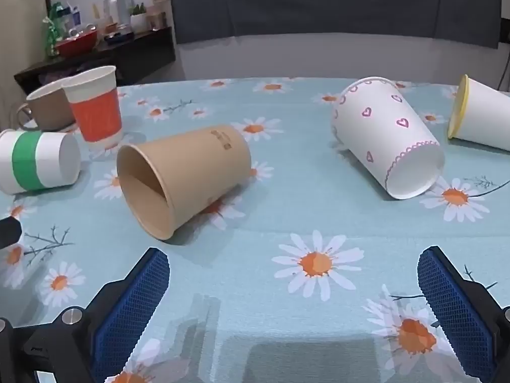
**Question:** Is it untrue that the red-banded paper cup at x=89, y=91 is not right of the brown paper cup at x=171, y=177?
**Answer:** no

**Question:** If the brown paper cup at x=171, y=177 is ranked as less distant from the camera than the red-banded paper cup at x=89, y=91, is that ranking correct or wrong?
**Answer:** correct

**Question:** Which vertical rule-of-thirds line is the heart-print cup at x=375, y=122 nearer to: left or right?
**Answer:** right

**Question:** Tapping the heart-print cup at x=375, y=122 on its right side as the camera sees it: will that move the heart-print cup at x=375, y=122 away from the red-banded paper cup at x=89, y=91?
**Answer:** no

